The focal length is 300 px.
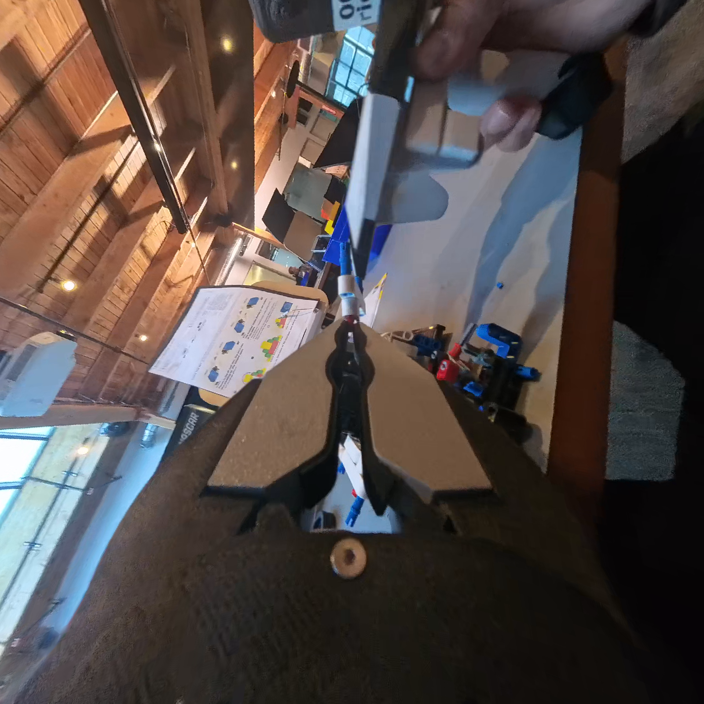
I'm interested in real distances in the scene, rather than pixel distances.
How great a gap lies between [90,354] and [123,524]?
6.12 metres

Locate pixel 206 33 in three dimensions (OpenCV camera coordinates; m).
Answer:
(-1.767, -3.877, 3.600)

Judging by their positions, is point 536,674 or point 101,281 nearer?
point 536,674

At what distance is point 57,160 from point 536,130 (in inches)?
176.90

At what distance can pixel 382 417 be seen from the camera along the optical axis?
0.269 ft

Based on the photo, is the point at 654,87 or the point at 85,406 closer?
the point at 654,87

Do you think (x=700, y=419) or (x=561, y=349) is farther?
(x=700, y=419)

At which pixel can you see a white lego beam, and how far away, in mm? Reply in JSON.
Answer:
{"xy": [348, 301], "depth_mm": 135}

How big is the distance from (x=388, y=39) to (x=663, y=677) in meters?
0.27

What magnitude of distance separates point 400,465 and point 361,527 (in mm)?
218

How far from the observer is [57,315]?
12.099 feet

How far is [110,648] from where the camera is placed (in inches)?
1.60

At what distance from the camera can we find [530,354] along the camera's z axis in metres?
0.15

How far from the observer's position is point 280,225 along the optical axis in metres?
2.08

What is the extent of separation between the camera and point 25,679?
4.89m

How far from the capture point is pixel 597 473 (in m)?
0.12

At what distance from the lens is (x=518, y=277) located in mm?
179

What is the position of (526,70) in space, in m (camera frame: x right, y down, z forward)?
(0.093, -0.150, 0.157)
